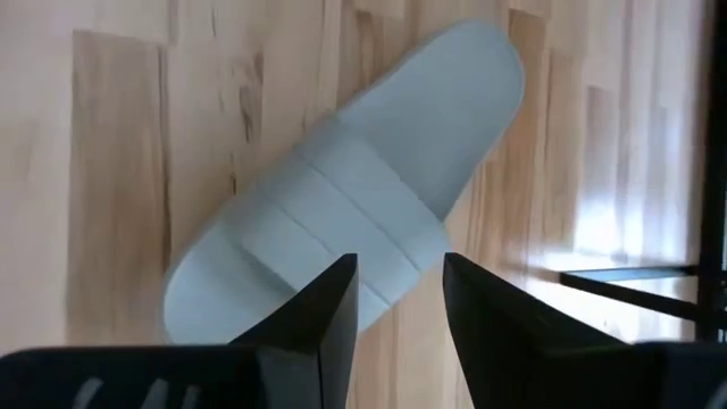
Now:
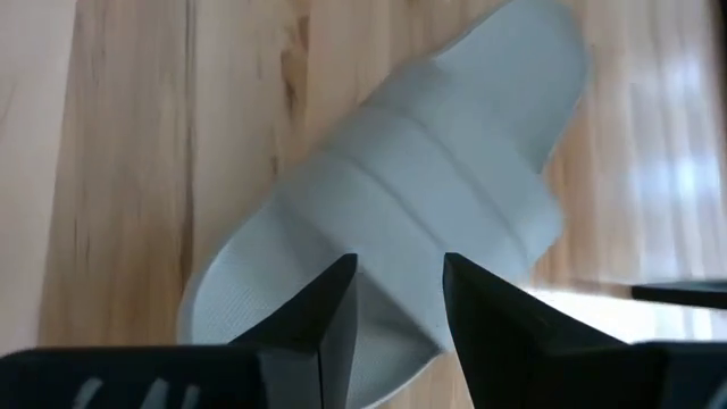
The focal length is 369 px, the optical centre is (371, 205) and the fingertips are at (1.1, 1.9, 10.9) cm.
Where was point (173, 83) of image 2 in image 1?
[150, 118]
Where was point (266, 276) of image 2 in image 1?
[225, 279]
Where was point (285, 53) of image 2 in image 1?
[243, 88]
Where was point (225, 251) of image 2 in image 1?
[187, 260]
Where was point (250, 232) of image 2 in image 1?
[208, 244]
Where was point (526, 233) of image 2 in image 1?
[417, 256]
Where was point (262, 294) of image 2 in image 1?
[224, 293]
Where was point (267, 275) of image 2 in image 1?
[226, 278]
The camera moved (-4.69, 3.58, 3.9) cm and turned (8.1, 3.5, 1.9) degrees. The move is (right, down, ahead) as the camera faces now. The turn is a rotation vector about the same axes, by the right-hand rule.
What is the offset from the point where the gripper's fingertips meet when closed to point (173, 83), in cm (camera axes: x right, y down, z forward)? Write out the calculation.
In image 1: (150, 118)
Lens distortion: small
With the camera's turn undone = (150, 118) rotated by (-8.1, -3.5, -1.9) degrees = (122, 177)
Shift in y = 177 - 83 = 94 px
Pixels from centre = 177 - 205 = -28 px
Depth = (focal length * move down - pixels from centre * move ahead) / shift = (369 * 3.58 - (-28) * 3.9) / 94 = (1321.02 - (-109.2)) / 94 = 1430.22 / 94 = 15.2 cm
Right of the camera: about -8.3 cm
Down from the camera: about -5.1 cm
Offset = (right, down, depth) - fingertips = (-8.3, -5.1, 15.2) - (1.1, 1.9, 10.9) = (-9.4, -7.0, 4.3) cm
Is that point where the fingertips would close? no
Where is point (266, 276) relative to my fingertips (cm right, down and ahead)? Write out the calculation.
In image 1: (225, 279)
Lens distortion: small
With the camera's turn undone = (225, 279) rotated by (-8.1, -3.5, -1.9) degrees = (195, 344)
Shift in x = 195 - 266 = -71 px
Pixels from centre = 195 - 371 = -176 px
Depth = (focal length * move right - pixels from centre * move ahead) / shift = (369 * (-4.69) - (-176) * 3.9) / (-71) = (-1730.61 - (-686.4)) / (-71) = -1044.21 / (-71) = 14.7 cm
Right of the camera = (x - centre x) * depth / focal length = (266 - 371) * 14.7 / 369 = -4.2 cm
Down from the camera = (y - centre y) * depth / focal length = (276 - 205) * 14.7 / 369 = 2.8 cm
Offset = (right, down, depth) - fingertips = (-4.2, 2.8, 14.7) - (1.1, 1.9, 10.9) = (-5.3, 0.9, 3.8) cm
Is that point where the fingertips would close? no
